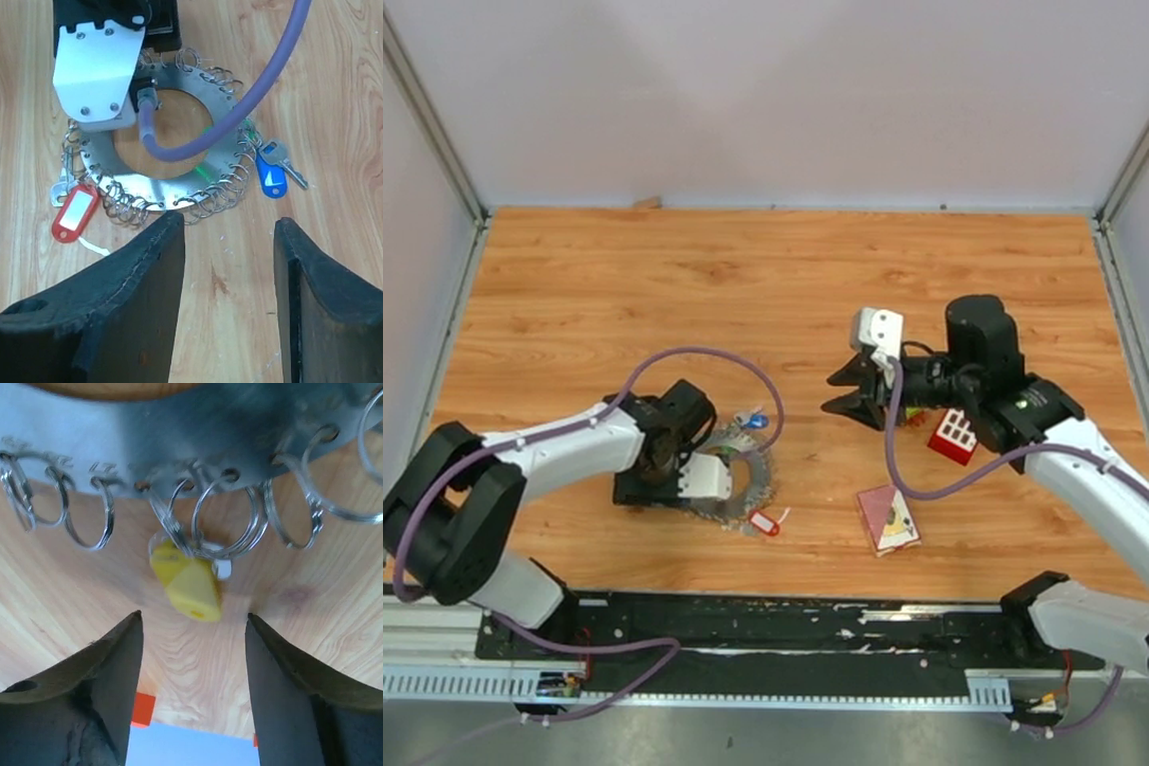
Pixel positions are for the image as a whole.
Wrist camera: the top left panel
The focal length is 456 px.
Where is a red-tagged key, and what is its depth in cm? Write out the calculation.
Position in the image: (74, 211)
Edge pixels: (60, 241), (91, 186)
Apparent span = √((91 - 60)² + (241 - 186)²) = 63 px
Real span ≈ 4.8 cm
Distance from the camera = focal length × real span / apparent span = 456 × 4.8 / 63 = 34.7 cm
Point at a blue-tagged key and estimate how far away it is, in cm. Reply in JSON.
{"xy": [269, 179], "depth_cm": 38.9}
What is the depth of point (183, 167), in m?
0.381
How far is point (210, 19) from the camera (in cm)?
44.5
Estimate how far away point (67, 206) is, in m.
0.354
